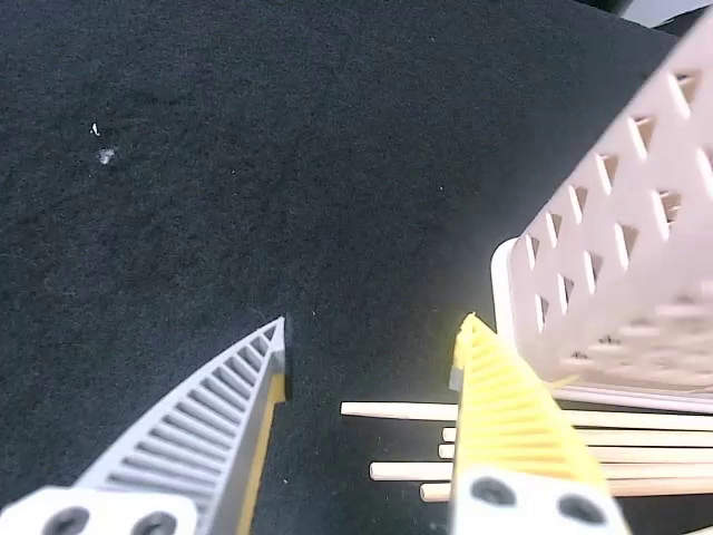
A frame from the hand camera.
Q: Could you estimate how far the surface at (x=547, y=184) is from the camera? Roughly is fine. Reply in plain English.
A: That's 26 cm.
Q: Is the surface at (x=130, y=458) or the surface at (x=168, y=90) the nearer one? Reply in plain English.
A: The surface at (x=130, y=458) sits closer.
Q: Find the depth of the surface at (x=400, y=314). Roughly is fine. Reply in plain English.
A: Maybe 21 cm.
Q: Report the depth value at the surface at (x=289, y=87). Roughly is fine. Reply in plain English.
A: It's about 27 cm away.
Q: Does the camera see the surface at (x=687, y=497) at a greater distance than the surface at (x=262, y=156)? (Y/N)
A: N
